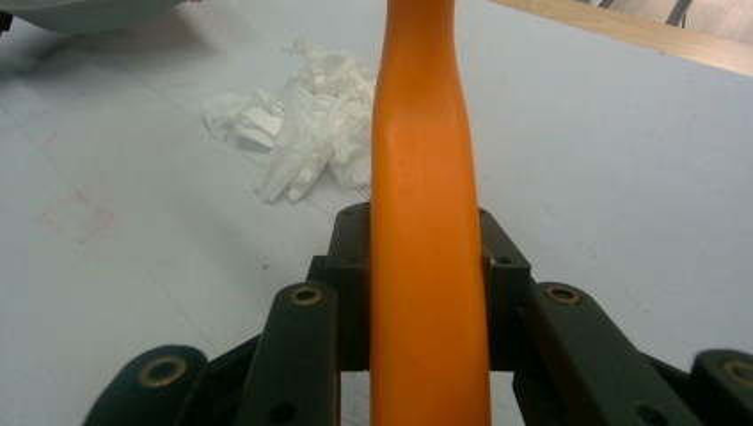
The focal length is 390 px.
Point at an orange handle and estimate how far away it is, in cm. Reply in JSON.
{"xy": [430, 347], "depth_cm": 7.1}
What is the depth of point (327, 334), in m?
0.061
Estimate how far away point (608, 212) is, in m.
0.224
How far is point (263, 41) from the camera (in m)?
0.361
